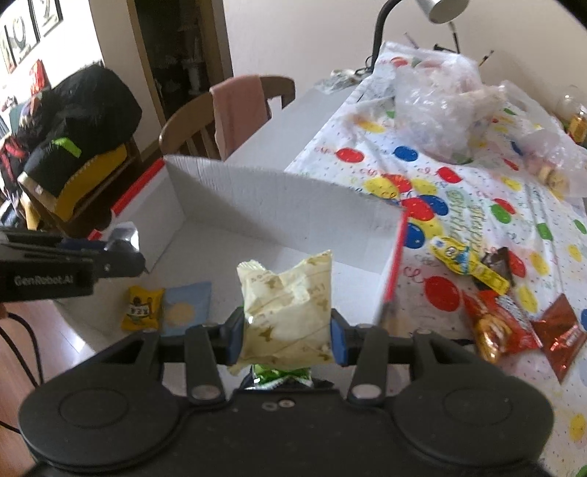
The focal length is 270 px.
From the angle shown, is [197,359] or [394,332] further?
[394,332]

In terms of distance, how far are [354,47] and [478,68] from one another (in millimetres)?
570

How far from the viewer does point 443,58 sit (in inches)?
13.96

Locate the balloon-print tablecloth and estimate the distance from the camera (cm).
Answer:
(477, 205), 36.1 cm

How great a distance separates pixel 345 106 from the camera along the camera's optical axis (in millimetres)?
552

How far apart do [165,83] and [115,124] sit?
1.665 metres

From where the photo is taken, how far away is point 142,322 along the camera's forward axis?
0.864 feet

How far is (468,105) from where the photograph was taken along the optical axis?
1.090 ft

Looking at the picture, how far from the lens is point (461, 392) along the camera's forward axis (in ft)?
0.161

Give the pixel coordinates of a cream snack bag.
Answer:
(288, 312)

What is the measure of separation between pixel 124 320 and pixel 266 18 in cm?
107.3

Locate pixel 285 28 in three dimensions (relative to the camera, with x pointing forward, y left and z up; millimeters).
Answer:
(762, 8, 817)

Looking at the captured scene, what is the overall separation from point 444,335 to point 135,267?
30.0 cm

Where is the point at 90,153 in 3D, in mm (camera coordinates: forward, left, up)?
(1227, 1166, 568)

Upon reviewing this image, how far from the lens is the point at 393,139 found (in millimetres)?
471

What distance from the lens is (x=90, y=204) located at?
57.12 inches

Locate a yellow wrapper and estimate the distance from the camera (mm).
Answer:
(466, 264), 284 mm

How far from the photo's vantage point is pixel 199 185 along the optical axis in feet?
1.008

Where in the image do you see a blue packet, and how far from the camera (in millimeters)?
(187, 308), 282 millimeters

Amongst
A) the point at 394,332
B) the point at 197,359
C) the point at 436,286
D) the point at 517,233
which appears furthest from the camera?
the point at 517,233

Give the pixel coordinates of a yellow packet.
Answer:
[143, 308]

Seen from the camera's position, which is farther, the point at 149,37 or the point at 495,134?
the point at 149,37
